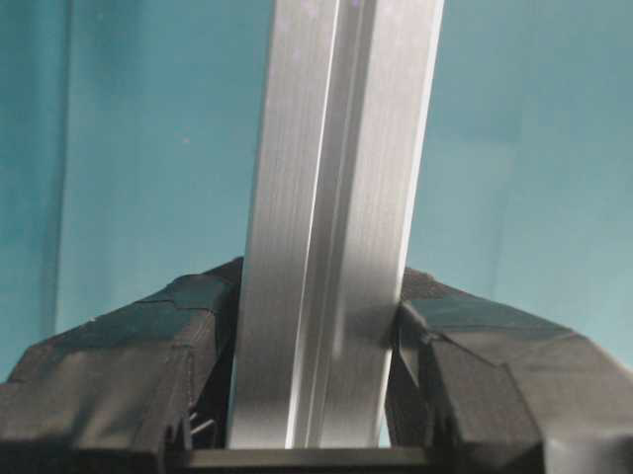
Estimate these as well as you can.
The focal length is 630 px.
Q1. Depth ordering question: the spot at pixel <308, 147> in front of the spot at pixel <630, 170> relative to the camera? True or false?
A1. True

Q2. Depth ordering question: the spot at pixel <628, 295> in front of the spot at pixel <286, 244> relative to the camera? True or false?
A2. False

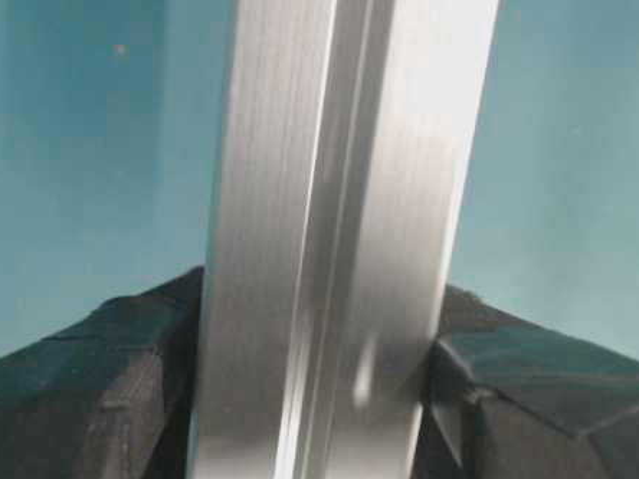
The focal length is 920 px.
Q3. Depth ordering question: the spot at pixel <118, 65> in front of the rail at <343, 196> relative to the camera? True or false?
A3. False

